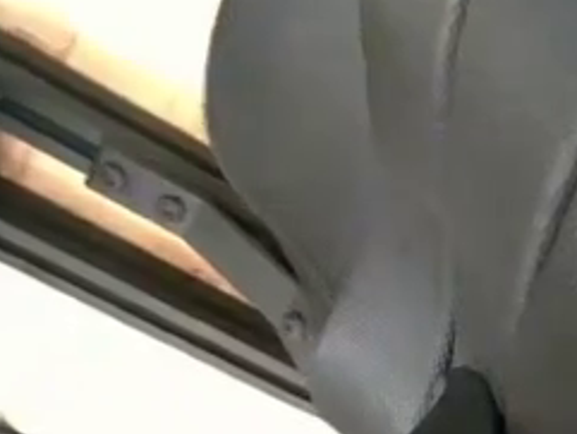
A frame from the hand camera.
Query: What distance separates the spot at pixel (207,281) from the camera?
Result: 31.2cm
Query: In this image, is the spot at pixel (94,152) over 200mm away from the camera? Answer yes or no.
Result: yes
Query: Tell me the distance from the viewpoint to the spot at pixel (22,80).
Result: 26.5cm
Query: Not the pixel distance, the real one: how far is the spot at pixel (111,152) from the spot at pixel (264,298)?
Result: 6.8cm
